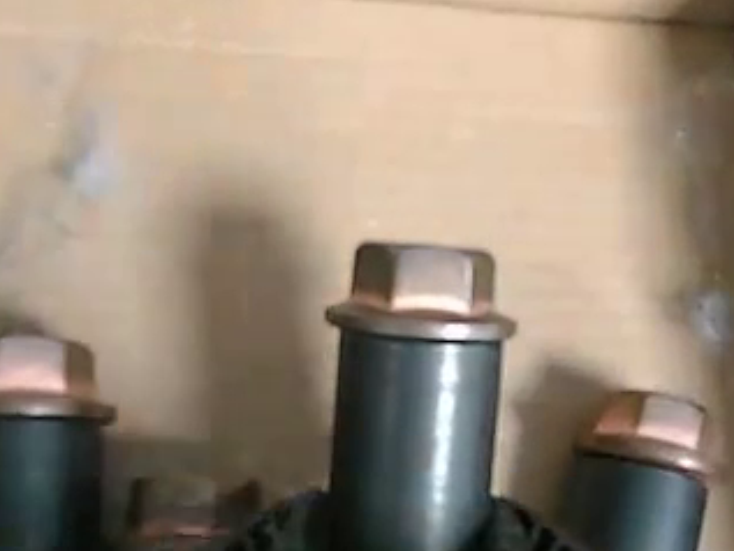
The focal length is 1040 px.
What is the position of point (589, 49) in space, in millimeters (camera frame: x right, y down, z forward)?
(37, -37, 172)

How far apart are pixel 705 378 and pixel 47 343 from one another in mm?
97

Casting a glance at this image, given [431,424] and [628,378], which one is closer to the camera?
[431,424]

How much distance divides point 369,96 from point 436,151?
0.013m

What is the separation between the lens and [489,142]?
0.533 ft

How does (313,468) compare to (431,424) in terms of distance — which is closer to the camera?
(431,424)

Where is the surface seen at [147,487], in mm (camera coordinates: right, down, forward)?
(-25, 24, 121)

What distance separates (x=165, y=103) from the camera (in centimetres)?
15.1

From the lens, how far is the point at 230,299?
145 millimetres

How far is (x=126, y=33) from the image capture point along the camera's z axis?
15.3 centimetres

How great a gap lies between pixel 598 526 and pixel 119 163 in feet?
0.266

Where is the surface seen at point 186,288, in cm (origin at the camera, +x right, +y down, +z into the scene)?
(-2.4, 0.2, 14.4)

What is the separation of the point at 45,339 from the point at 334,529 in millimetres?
39

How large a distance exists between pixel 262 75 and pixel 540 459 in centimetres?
6.9

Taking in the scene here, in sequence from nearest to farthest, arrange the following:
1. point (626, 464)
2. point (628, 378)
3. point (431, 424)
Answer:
point (431, 424)
point (626, 464)
point (628, 378)

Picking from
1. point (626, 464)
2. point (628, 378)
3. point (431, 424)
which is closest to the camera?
point (431, 424)

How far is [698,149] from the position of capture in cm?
17.1

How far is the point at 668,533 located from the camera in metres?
0.130

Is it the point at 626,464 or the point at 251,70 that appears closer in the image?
the point at 626,464

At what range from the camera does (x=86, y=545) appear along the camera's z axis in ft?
0.390

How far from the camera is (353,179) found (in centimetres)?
15.5

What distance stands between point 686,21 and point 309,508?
110 mm

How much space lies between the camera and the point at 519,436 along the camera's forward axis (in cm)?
15.0
